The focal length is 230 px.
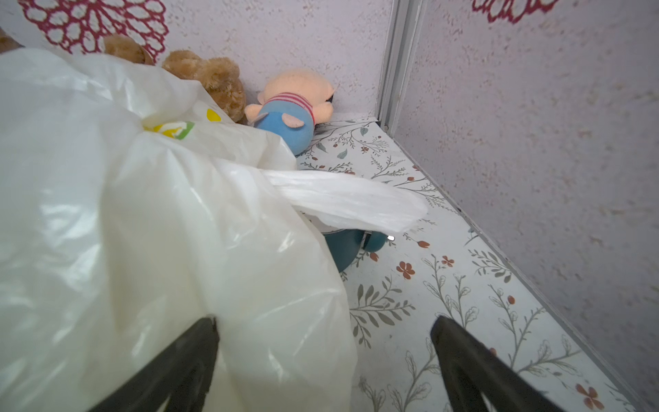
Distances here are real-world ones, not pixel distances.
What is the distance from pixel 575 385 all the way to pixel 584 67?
0.242 m

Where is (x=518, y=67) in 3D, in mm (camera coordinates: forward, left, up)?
(256, -214, 139)

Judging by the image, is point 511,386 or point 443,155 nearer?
point 511,386

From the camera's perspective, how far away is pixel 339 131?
0.421 metres

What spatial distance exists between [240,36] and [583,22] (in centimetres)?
42.8

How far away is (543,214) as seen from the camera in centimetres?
25.0

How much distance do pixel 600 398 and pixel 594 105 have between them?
21.4 centimetres

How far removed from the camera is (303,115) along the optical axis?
1.070 ft

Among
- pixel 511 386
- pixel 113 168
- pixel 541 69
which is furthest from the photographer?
pixel 541 69

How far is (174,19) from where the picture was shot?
1.148ft

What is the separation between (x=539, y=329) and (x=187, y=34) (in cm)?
55.1

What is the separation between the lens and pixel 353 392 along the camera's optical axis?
0.151 metres

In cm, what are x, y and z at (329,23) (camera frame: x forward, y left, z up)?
(40.7, -0.4, 29.3)

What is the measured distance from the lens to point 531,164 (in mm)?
256

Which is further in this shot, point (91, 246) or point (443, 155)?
point (443, 155)

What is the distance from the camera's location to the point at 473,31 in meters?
0.304

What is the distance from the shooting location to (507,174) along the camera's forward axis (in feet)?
0.928
